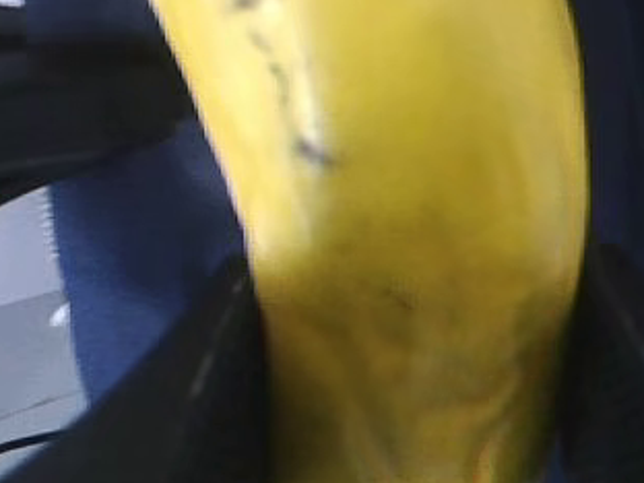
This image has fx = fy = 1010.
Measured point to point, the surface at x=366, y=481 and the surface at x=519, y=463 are 16 mm apart.
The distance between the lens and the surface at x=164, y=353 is 96 mm.
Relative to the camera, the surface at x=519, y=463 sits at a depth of 105 mm.
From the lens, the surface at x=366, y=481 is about 106 mm away.
